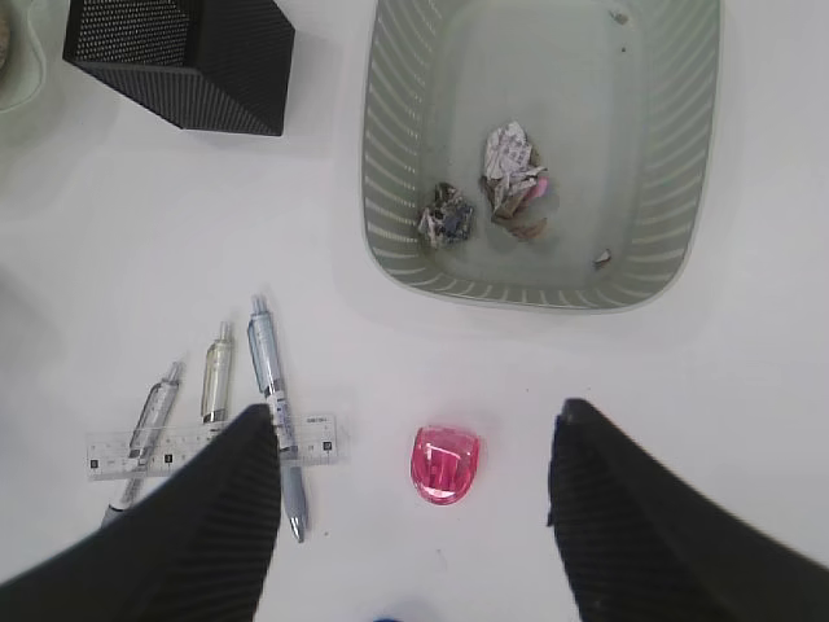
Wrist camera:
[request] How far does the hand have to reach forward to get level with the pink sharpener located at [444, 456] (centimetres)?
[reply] 18.7 centimetres
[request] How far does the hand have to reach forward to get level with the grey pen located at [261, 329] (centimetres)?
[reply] 24.9 centimetres
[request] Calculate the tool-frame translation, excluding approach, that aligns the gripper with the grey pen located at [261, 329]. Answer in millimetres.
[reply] left: 89 millimetres and down: 113 millimetres
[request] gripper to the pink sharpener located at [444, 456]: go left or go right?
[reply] right
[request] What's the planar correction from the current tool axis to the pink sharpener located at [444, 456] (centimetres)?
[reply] right: 2.2 centimetres and down: 16.2 centimetres
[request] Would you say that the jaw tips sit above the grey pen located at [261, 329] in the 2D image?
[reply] no
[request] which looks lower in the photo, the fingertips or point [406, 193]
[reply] the fingertips
